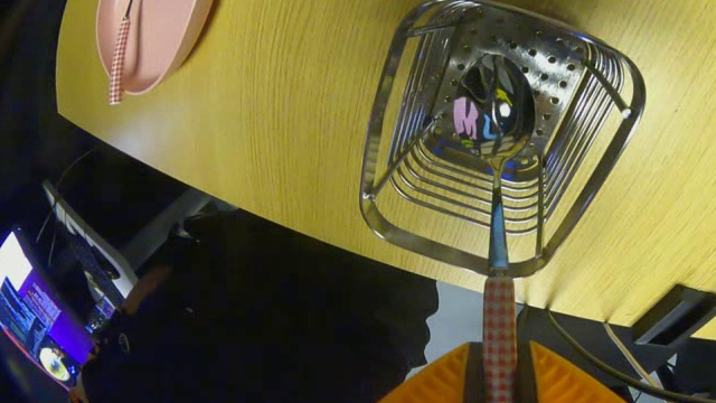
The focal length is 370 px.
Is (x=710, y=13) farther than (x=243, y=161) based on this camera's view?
No

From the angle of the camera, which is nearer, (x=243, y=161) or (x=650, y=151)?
(x=650, y=151)

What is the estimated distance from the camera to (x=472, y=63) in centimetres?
17.2

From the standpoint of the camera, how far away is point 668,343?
20.9 centimetres

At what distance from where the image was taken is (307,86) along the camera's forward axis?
234mm

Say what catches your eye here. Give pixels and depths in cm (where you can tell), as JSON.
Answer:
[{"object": "spoon", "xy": [499, 350], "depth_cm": 11.0}, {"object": "fork", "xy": [125, 20]}, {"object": "wire cutlery holder", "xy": [406, 181]}]

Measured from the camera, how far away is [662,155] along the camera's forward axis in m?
0.15

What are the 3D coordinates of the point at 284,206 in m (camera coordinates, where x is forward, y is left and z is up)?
(0.317, 0.065, -0.005)

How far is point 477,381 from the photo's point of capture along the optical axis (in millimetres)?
104

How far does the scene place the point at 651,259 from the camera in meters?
0.20

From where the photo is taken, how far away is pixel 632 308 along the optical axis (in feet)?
0.75

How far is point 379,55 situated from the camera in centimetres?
19.9

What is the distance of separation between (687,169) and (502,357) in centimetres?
17.1

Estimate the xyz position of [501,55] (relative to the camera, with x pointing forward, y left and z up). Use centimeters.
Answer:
(16.2, -6.6, 8.6)

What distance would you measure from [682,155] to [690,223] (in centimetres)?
6.2

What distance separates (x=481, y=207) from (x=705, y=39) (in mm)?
185

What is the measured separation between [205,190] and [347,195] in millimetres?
176

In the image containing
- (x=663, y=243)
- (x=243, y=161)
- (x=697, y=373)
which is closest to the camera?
(x=663, y=243)
